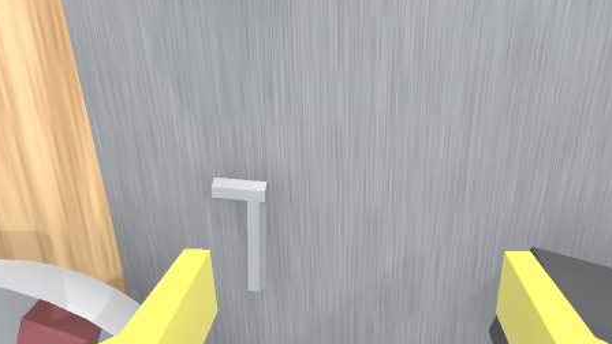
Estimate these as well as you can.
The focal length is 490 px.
The photo places the hex key near <252, 224> at a depth of 19.0cm.
The photo places the point at <242, 164> at a depth of 18.9cm.
The photo places the point at <545, 11> at a depth of 15.5cm.
The photo places the point at <359, 45> at a depth of 16.7cm.
The photo places the point at <277, 204> at a depth of 19.4cm.
The photo places the point at <335, 174> at a depth of 18.6cm.
By my estimate, the point at <272, 209> is 19.5cm from the camera.
